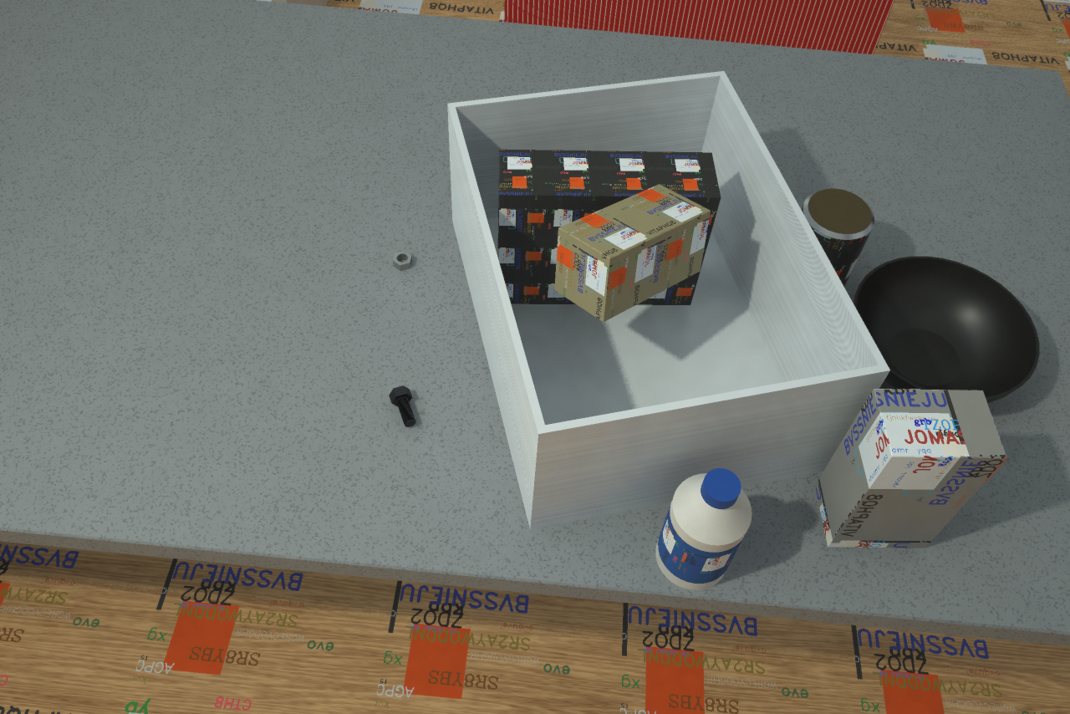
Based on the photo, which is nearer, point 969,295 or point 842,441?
point 842,441

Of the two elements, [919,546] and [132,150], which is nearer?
[919,546]

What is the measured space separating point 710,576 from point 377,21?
90.7 cm

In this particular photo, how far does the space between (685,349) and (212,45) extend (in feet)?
2.54

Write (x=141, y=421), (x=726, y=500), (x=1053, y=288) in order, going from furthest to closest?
1. (x=1053, y=288)
2. (x=141, y=421)
3. (x=726, y=500)

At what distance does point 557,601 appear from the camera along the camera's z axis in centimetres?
151.9

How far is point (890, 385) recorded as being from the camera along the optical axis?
96.8 centimetres

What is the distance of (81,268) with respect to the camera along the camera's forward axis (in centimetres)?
101.5

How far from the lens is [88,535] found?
2.735 ft

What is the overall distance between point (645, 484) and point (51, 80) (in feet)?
3.07

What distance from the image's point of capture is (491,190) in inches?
41.16

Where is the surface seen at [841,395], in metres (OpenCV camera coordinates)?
(0.259, 0.033, 0.784)

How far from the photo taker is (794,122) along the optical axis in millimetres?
1210

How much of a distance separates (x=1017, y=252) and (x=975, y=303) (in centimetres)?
14.5

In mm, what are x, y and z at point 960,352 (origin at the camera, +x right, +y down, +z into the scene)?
(455, -5, 992)

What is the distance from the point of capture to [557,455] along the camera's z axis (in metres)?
0.75

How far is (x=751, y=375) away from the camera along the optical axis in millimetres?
965
